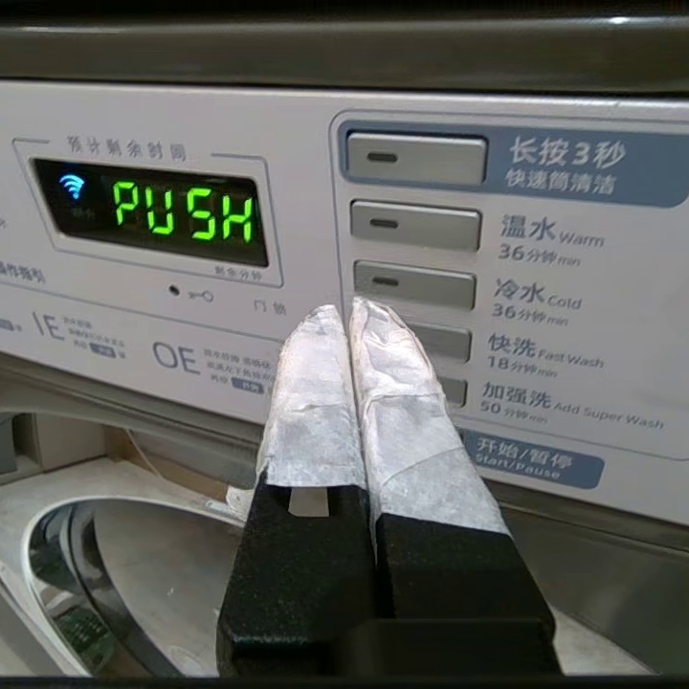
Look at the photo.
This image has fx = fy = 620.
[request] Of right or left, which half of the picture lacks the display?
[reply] right
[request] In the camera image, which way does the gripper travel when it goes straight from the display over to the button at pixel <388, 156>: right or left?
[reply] right
